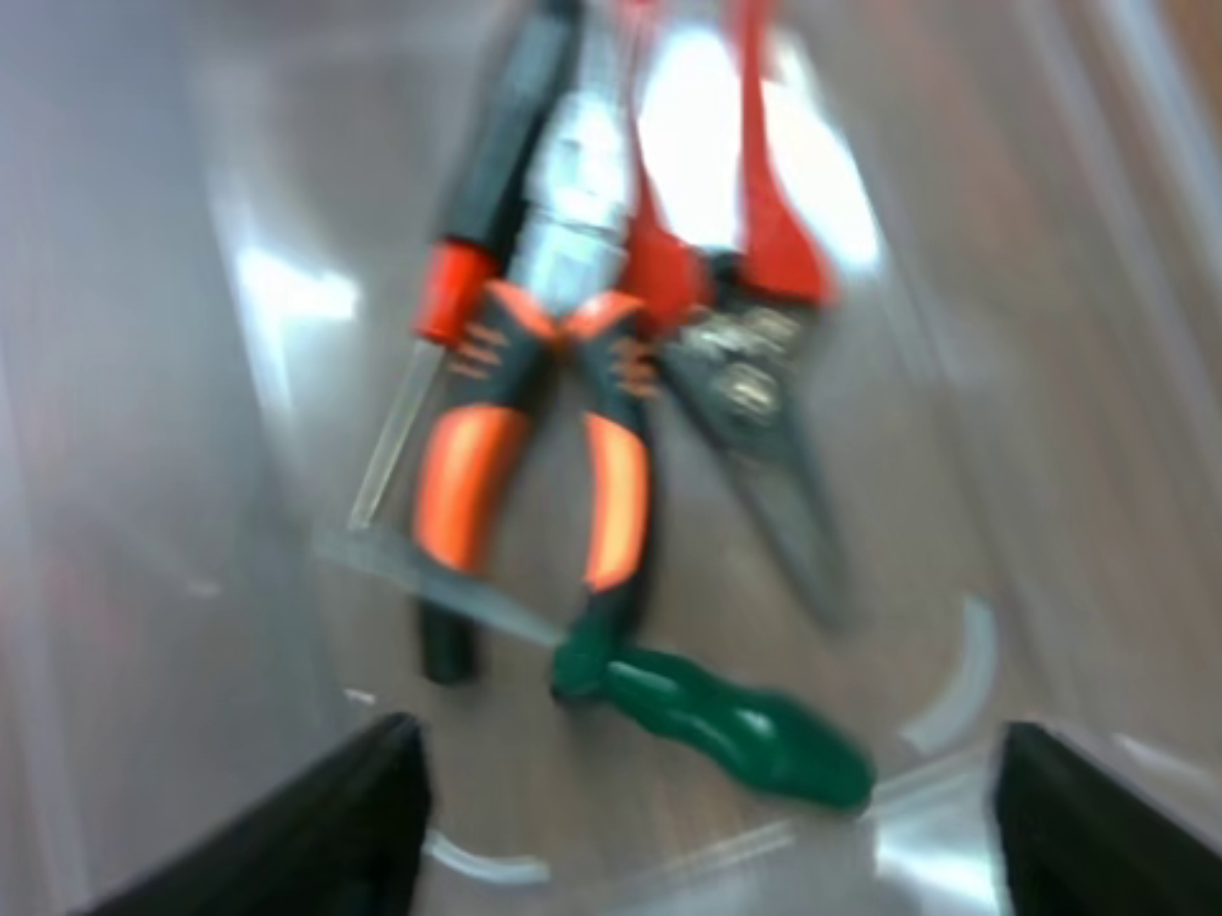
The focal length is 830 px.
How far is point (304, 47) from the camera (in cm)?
21.4
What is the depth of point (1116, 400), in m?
0.213
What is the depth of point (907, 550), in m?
0.201
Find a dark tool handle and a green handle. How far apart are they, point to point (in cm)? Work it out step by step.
Dark tool handle: pixel (602, 329), depth ≈ 18.3 cm
Green handle: pixel (754, 728), depth ≈ 18.1 cm
Difference in the image plane ≈ 9.4 cm
Depth difference = 18.3 − 18.1 = 0.2 cm
Straight-line distance = √(difference in the image plane² + depth difference²) = √(9.4² + 0.2²) = 9.4 cm
